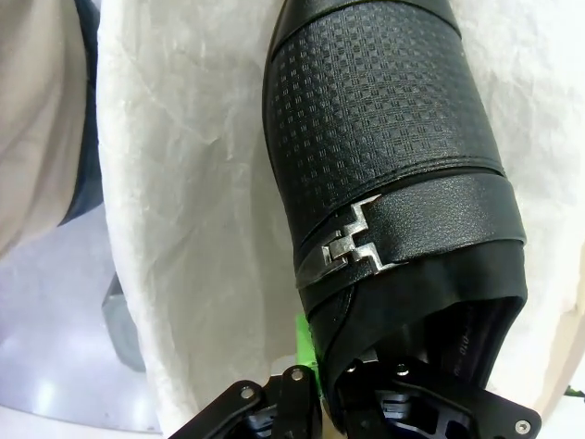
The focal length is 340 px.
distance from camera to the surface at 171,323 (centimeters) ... 14
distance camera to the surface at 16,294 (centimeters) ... 114
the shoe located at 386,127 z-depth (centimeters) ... 10
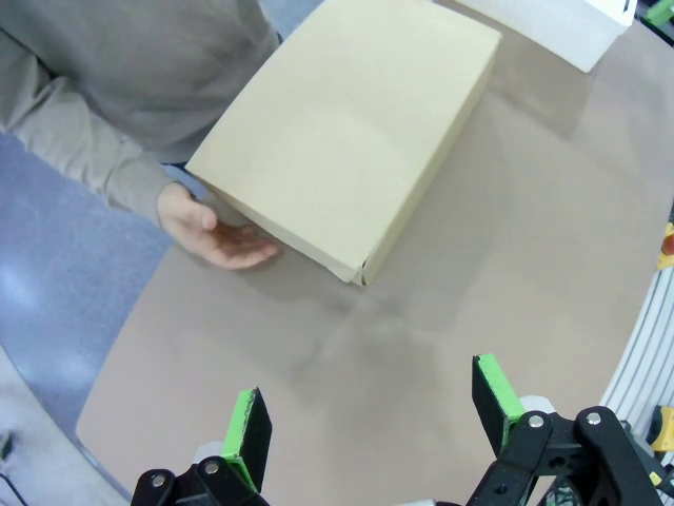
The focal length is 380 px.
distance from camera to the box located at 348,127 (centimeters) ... 37
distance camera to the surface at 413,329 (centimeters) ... 44
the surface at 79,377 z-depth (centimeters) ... 144
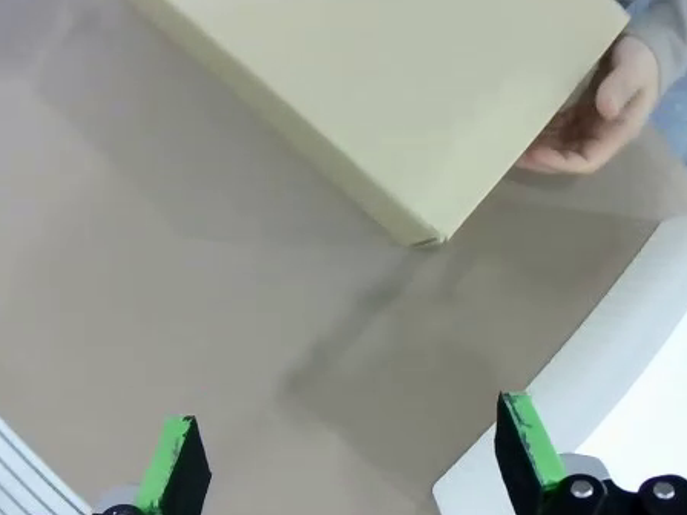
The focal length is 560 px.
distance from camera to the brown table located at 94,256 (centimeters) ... 42
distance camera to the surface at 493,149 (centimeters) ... 31
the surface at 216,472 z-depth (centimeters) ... 42
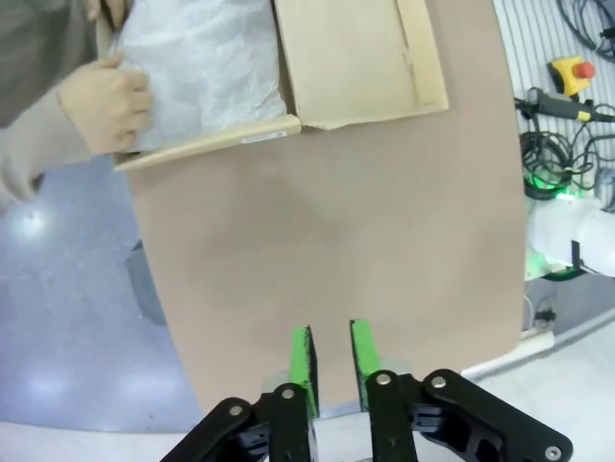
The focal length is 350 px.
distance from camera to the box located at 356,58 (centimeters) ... 37
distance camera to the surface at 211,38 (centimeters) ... 34
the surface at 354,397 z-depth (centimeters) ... 56
